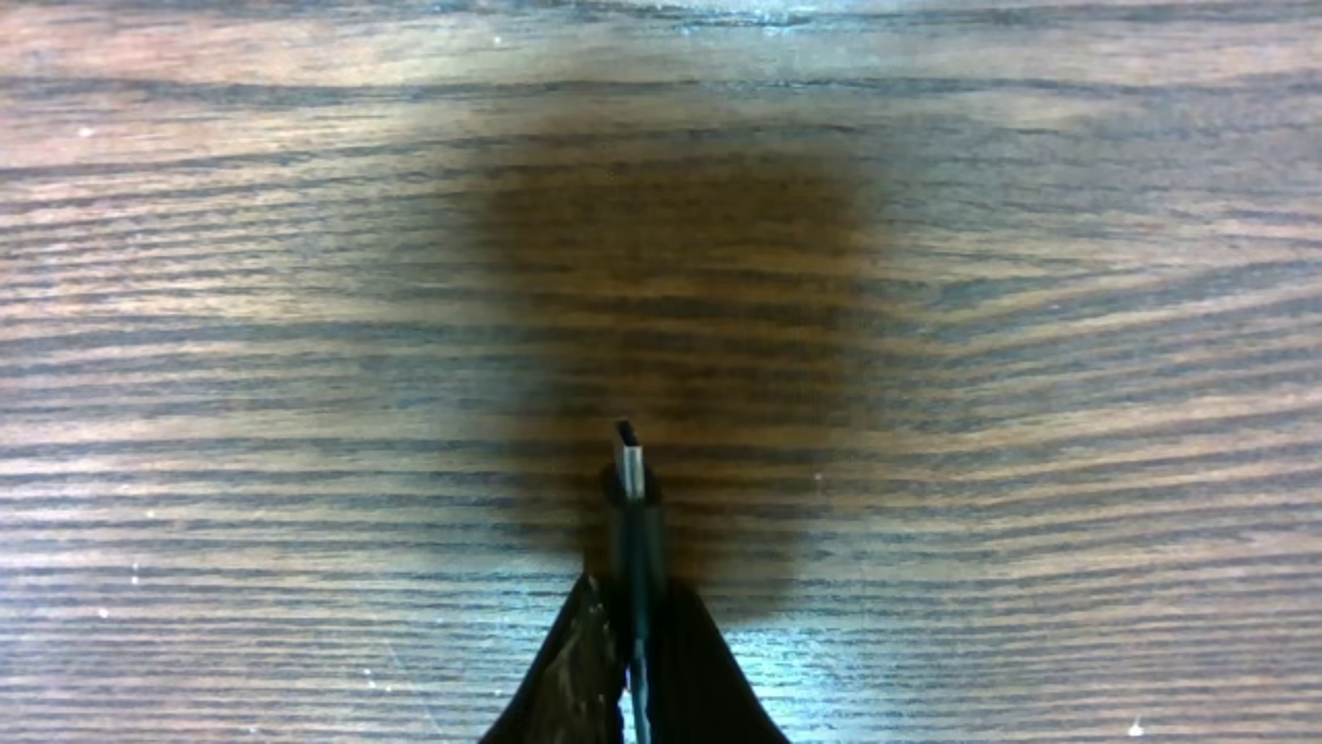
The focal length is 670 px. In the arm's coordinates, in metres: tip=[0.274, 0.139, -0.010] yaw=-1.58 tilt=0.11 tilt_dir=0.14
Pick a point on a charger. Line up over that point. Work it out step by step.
Charger: pixel (635, 544)
Spot straight below the gripper: (654, 598)
Gap right in the image ≈ -0.002 m
Gap up in the image ≈ 0.013 m
Image right, in the arm's axes = (cos(yaw), sin(yaw)) = (cos(-1.58), sin(-1.58)) = (-0.009, -1.000)
Image up, in the arm's axes = (-sin(yaw), cos(yaw)) = (1.000, -0.009)
Move = gap right * image right + gap up * image up = -0.002 * (-0.009, -1.000) + 0.013 * (1.000, -0.009) = (0.013, 0.002) m
New position = tip + move = (0.274, 0.139) + (0.013, 0.002) = (0.287, 0.141) m
Distance to move = sqrt(0.013^2 + 0.002^2) = 0.013 m
Lined up before the move (within 0.02 m)? 0.013 < 0.02, so yes
